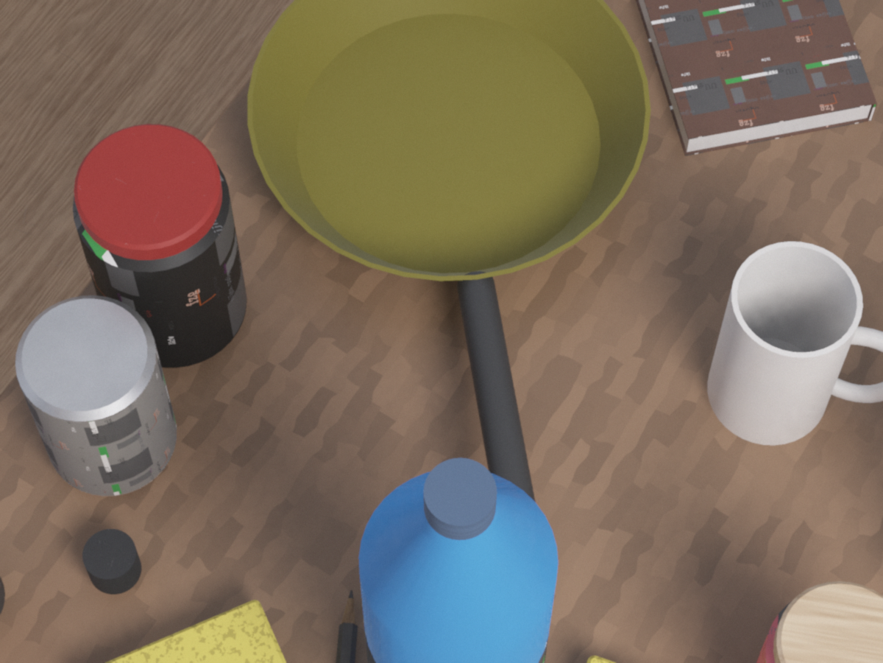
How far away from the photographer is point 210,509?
1205mm

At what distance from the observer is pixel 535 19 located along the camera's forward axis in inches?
52.69

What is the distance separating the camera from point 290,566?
1.19 metres

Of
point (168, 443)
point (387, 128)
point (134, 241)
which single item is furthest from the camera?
point (387, 128)

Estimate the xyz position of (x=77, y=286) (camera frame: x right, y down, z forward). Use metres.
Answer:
(-0.363, -0.045, 2.138)

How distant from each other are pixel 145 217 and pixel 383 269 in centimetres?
15.9

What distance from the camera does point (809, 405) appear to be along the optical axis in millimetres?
1182

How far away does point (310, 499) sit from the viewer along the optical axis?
1.21 metres

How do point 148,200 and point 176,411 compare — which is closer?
point 148,200

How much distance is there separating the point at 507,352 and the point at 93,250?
0.24 metres

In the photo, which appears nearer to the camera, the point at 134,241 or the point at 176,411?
the point at 134,241

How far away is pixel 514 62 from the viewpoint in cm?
133.5

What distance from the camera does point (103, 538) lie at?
1.17 metres

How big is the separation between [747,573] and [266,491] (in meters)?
0.27

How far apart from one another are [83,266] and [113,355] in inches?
41.06

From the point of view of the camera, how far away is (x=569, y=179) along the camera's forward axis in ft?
4.26

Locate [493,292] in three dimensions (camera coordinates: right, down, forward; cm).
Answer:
(3.0, -2.2, 121.9)
